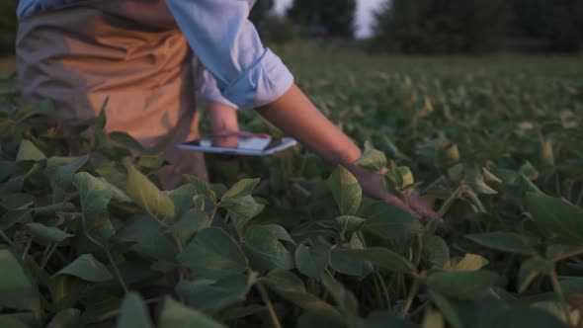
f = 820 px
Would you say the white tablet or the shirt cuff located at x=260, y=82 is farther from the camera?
white tablet
